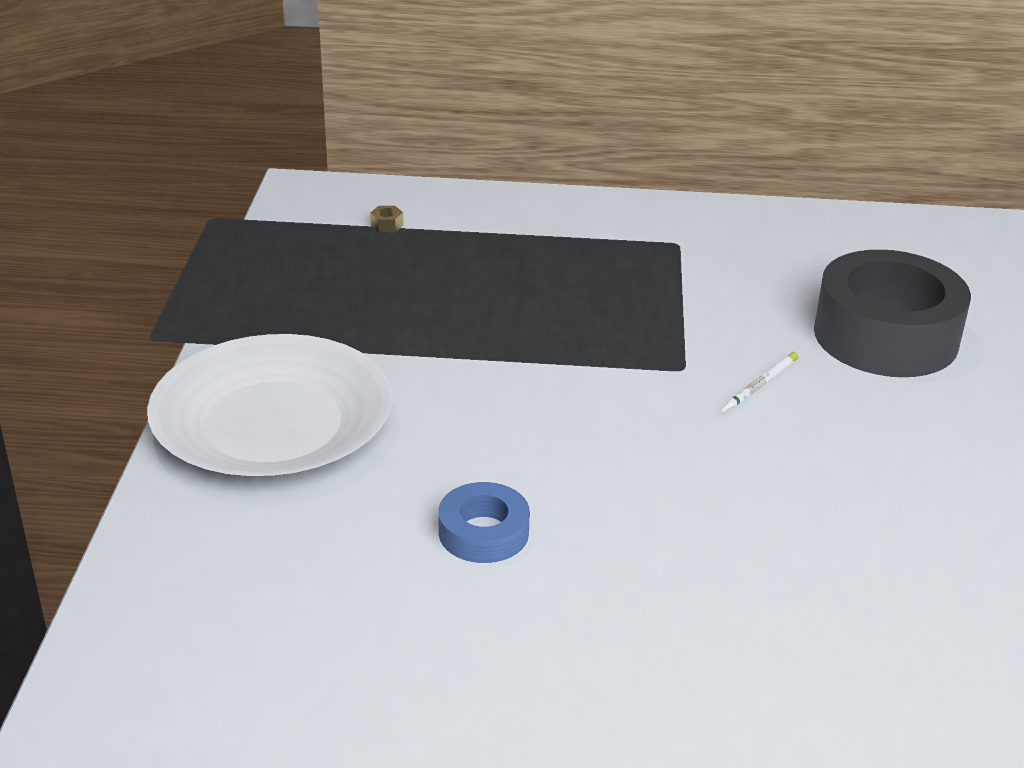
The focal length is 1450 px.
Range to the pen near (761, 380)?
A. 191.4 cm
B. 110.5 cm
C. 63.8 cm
B. 110.5 cm
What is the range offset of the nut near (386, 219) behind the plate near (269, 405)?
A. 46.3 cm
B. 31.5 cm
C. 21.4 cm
C. 21.4 cm
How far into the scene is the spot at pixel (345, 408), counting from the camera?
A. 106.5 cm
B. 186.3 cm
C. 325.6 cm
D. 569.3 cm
A. 106.5 cm
